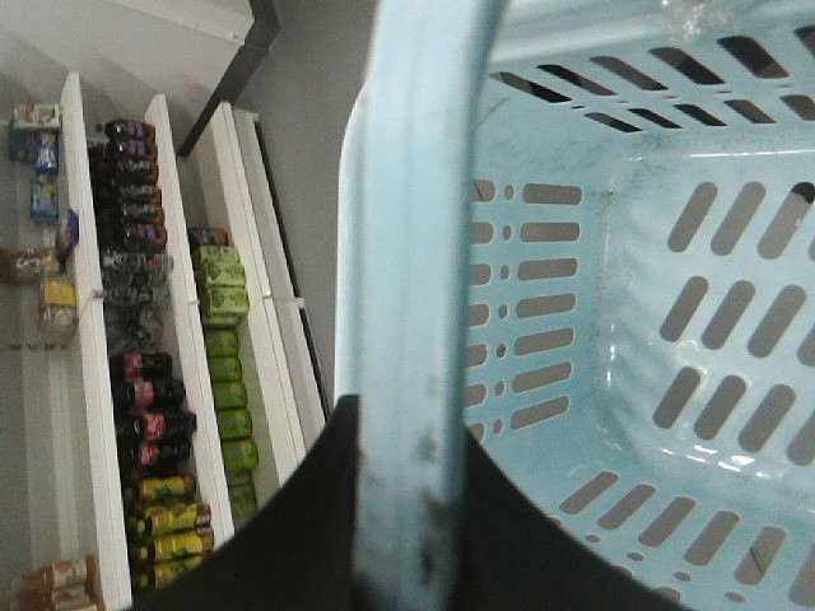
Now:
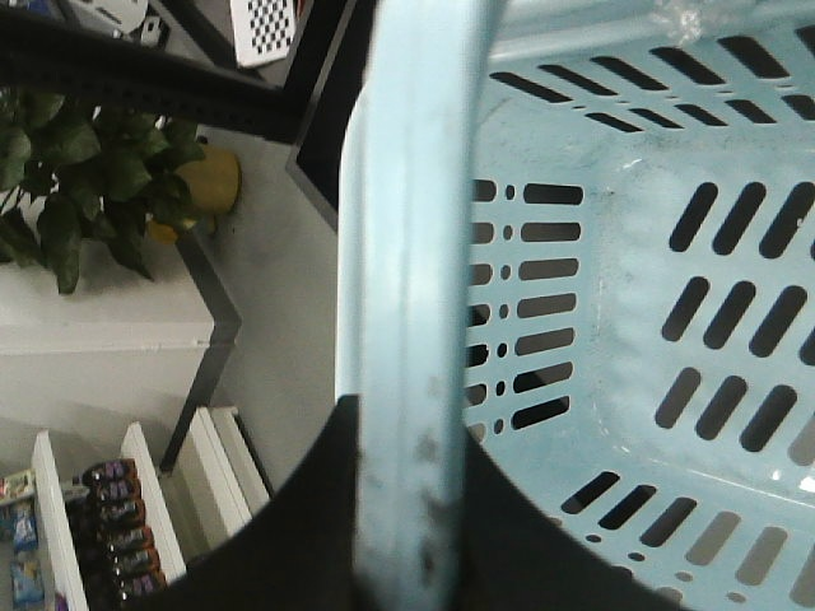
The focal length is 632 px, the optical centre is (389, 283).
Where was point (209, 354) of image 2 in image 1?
[242, 53]
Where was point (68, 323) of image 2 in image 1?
out of view
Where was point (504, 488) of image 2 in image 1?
on the gripper
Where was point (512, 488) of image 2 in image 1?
on the gripper
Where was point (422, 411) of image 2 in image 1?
moved
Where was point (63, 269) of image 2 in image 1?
out of view
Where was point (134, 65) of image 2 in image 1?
out of view
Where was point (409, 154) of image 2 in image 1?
moved
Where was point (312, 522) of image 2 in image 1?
on the gripper
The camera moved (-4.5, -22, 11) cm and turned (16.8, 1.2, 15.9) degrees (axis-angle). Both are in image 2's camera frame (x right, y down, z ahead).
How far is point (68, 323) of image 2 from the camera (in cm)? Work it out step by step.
In image 1: out of view, so can't triangulate
Depth by eye ≈ 201.6 cm
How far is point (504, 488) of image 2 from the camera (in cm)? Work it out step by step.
In image 1: it moves with the camera, so can't triangulate
Depth by eye ≈ 8.4 cm
